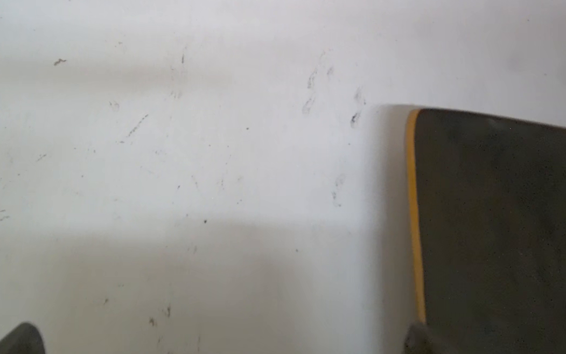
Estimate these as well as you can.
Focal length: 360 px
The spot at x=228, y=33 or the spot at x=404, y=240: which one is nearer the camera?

the spot at x=404, y=240

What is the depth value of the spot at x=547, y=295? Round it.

15 centimetres

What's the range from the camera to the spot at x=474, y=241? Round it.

15 centimetres

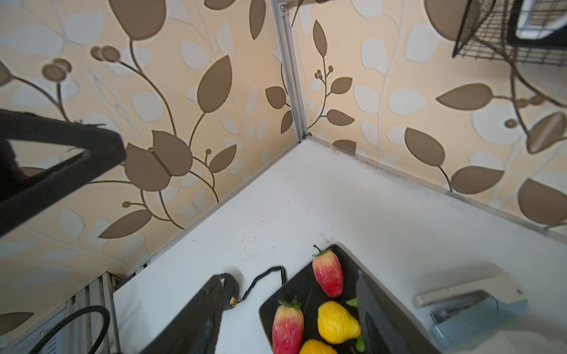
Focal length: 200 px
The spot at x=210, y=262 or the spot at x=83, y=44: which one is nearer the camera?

the spot at x=83, y=44

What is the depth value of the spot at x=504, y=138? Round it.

38 centimetres

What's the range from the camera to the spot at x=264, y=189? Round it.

62 centimetres

